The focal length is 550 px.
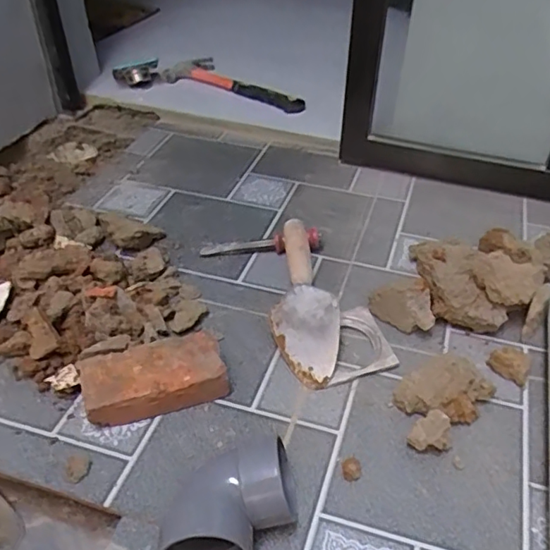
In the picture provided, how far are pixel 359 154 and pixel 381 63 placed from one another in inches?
6.52

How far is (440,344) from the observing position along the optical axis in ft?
2.303

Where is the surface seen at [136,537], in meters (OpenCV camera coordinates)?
(-0.132, 0.251, 0.514)

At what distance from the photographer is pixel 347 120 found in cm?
101.3

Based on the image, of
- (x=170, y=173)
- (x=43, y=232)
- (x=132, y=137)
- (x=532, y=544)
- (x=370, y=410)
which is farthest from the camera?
(x=132, y=137)

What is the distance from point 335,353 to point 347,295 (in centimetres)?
13.8

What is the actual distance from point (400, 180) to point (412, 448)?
1.925 ft

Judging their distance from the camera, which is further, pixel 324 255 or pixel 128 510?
pixel 324 255

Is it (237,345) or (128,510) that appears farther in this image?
(237,345)

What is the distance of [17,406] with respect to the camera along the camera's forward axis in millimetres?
626

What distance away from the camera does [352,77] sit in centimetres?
96.9

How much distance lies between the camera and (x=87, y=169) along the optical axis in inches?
44.83

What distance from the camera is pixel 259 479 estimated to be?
483mm

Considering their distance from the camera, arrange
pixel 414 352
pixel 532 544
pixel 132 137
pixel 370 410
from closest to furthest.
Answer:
pixel 532 544
pixel 370 410
pixel 414 352
pixel 132 137

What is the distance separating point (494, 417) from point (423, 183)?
527 millimetres

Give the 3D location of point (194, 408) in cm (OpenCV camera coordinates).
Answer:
(-9.2, 15.3, 62.3)

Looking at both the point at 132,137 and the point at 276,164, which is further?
the point at 132,137

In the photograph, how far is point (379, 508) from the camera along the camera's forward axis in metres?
0.529

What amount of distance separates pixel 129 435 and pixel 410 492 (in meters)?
0.307

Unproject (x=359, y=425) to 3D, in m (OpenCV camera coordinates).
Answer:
(0.097, 0.172, 0.610)

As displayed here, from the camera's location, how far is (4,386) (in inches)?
25.58

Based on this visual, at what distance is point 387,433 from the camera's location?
1.970 ft

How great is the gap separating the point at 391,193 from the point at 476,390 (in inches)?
18.64
